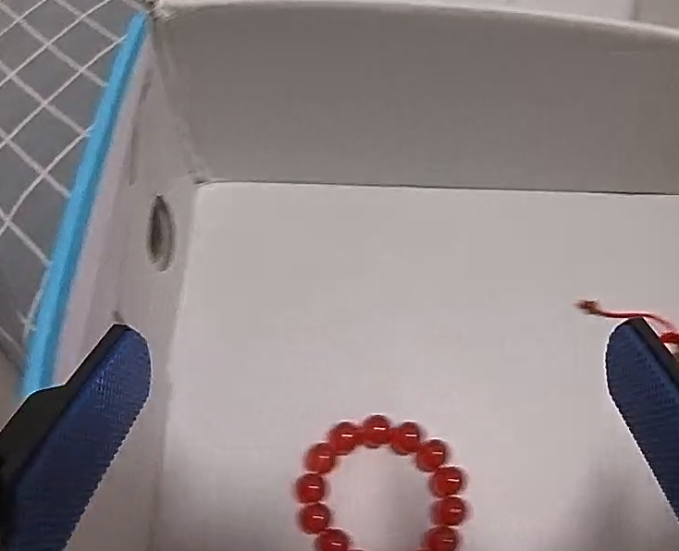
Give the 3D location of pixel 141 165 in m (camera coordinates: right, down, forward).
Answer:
(-0.078, -0.041, 0.212)

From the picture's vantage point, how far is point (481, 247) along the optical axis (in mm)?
290

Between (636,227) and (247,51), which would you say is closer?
(247,51)

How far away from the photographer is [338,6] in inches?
7.90

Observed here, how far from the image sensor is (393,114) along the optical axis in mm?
254

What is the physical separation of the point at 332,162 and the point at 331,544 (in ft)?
0.604

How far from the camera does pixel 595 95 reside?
238 mm

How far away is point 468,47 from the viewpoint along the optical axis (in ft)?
0.712

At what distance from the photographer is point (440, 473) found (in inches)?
9.12

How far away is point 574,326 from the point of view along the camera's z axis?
0.270 m

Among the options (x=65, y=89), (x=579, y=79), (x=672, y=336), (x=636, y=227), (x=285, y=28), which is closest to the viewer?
(x=285, y=28)

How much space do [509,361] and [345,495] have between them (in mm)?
99

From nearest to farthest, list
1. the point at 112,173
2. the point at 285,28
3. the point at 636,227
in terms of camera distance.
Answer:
the point at 112,173, the point at 285,28, the point at 636,227

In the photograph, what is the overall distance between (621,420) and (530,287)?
0.084m

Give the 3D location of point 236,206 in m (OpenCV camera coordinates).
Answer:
(-0.055, -0.036, 0.297)

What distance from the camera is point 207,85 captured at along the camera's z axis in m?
0.238

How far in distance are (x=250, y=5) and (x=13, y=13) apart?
307 millimetres

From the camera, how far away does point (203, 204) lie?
29.6 centimetres

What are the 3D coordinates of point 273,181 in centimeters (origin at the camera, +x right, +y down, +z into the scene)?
(-3.6, -5.0, 30.3)

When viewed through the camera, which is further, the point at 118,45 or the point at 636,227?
the point at 118,45

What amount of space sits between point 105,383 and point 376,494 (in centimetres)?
16.6

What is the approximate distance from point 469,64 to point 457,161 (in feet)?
0.219

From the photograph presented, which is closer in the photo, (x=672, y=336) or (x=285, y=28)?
(x=285, y=28)
